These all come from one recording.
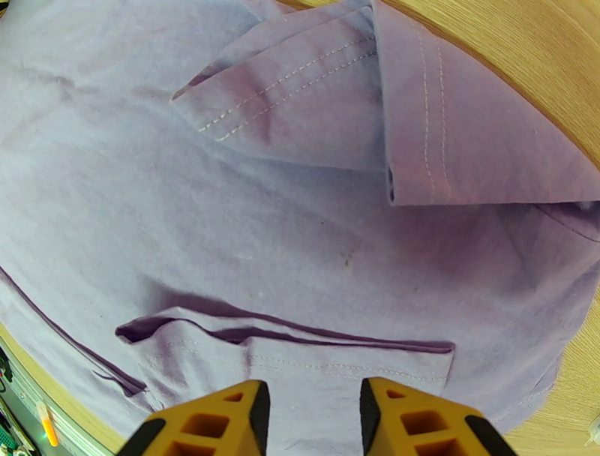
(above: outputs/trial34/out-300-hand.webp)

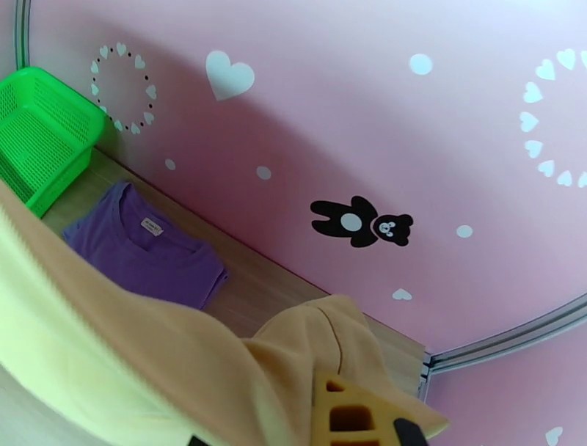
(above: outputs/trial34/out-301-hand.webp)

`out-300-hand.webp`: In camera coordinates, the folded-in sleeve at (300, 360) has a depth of 145 millimeters.
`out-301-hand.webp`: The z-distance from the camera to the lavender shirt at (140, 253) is 419 millimeters.
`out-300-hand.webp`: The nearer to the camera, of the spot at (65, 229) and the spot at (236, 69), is the spot at (236, 69).
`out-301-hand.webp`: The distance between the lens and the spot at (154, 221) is 454 millimeters.
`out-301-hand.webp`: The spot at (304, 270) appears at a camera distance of 543 millimeters.
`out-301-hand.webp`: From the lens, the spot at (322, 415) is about 64 millimeters away.
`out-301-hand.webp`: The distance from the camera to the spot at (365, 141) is 333 millimeters.
